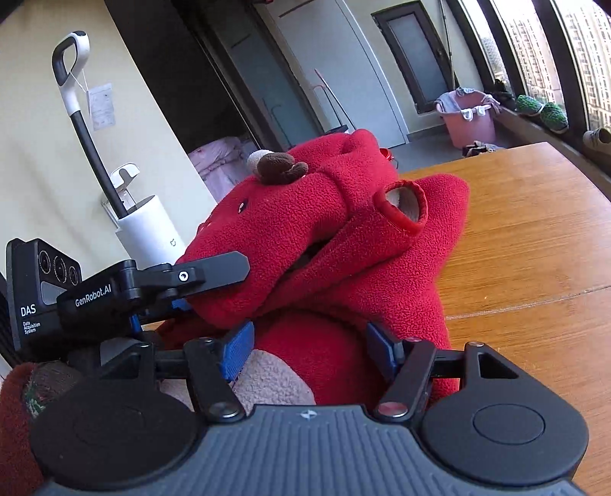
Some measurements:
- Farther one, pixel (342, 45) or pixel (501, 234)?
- Of pixel (342, 45) and pixel (501, 234), the one with the larger depth is pixel (342, 45).
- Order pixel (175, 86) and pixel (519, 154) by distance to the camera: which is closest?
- Pixel (175, 86) and pixel (519, 154) differ in depth, and the closer of them is pixel (519, 154).
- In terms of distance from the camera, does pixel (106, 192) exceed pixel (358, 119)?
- No.
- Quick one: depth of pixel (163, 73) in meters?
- Pixel (163, 73) sits 1.67 meters from the camera.
